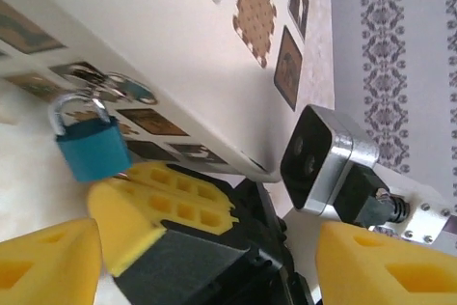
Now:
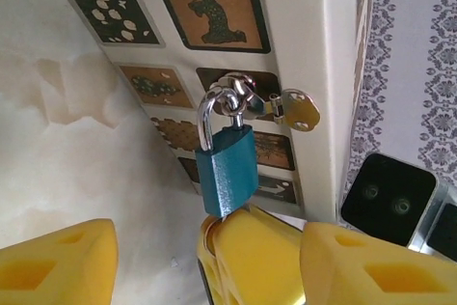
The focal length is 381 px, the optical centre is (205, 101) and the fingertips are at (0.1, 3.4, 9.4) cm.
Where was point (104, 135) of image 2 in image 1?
[4, 132]
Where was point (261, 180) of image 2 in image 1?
[182, 148]
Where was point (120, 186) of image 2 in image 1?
[39, 174]
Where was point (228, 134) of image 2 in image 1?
[84, 126]
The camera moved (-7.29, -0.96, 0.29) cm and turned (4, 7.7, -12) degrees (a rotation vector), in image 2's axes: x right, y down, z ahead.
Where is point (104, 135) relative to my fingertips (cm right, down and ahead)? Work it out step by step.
In image 1: (4, 132)
Lens distortion: small
With the camera's turn undone = (4, 132) rotated by (-4, -7.7, 12) degrees = (-73, 110)
Shift in x = -73 - 104 = -177 px
Pixels from centre = -73 - 205 = -278 px
Depth = (focal length × move right - pixels from centre × move ahead) / shift = (381 × (-7.29) - (-278) × 0.29) / (-177) = (-2777.49 - (-80.62)) / (-177) = -2696.87 / (-177) = 15.2 cm
Right of the camera = (x - centre x) × depth / focal length = (104 - 205) × 15.2 / 381 = -4.0 cm
Down from the camera = (y - centre y) × depth / focal length = (135 - 101) × 15.2 / 381 = 1.4 cm
From the fingertips = (right, down, depth) - fingertips = (-4.0, 1.4, 15.2) - (0.1, 3.4, 9.4) = (-4.1, -2.0, 5.8) cm
Would the fingertips close on that exact spot? no
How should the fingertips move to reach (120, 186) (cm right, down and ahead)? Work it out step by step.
In image 1: (39, 174)
Lens distortion: small
With the camera's turn undone = (39, 174) rotated by (-4, -7.7, 12) degrees = (-45, 163)
Shift in x = -45 - 120 = -165 px
Pixels from centre = -45 - 205 = -250 px
Depth = (focal length × move right - pixels from centre × move ahead) / shift = (381 × (-7.29) - (-250) × 0.29) / (-165) = (-2777.49 - (-72.5)) / (-165) = -2704.99 / (-165) = 16.4 cm
Right of the camera = (x - centre x) × depth / focal length = (120 - 205) × 16.4 / 381 = -3.7 cm
Down from the camera = (y - centre y) × depth / focal length = (186 - 101) × 16.4 / 381 = 3.7 cm
From the fingertips = (right, down, depth) - fingertips = (-3.7, 3.7, 16.4) - (0.1, 3.4, 9.4) = (-3.8, 0.3, 7.0) cm
Would the fingertips close on that exact spot? no
